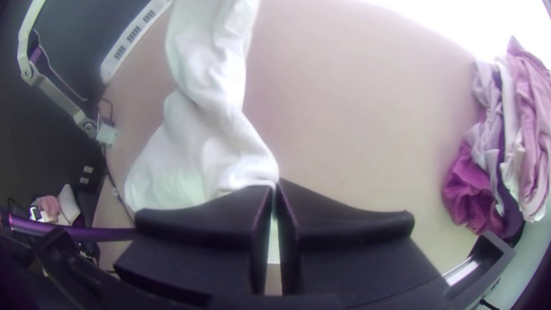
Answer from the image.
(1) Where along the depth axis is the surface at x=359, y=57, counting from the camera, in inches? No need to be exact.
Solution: Around 12 in.
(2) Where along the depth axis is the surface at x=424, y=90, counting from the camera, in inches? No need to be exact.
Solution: Around 10 in.
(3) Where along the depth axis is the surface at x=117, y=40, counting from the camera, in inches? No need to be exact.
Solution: Around 29 in.
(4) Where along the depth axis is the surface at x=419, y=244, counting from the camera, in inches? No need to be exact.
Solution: Around 8 in.
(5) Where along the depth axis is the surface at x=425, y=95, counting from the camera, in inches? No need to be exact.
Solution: Around 10 in.
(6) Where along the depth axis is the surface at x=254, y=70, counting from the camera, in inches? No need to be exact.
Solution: Around 14 in.
